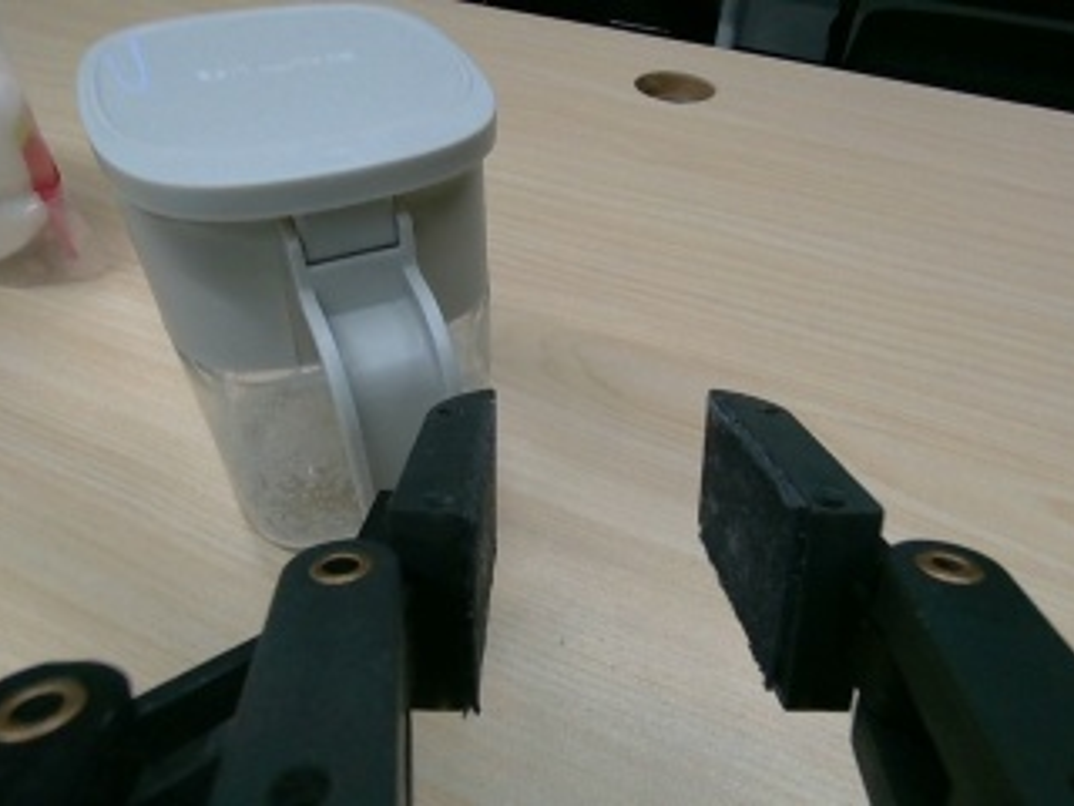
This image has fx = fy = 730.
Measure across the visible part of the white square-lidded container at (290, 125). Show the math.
Real span ≈ 6.8 cm
Opposite edges: (163, 311), (481, 184)
Apparent span = √((481 - 163)² + (311 - 184)²) = 342 px
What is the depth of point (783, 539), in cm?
7.5
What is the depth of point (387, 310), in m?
0.141
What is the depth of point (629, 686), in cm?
17.5
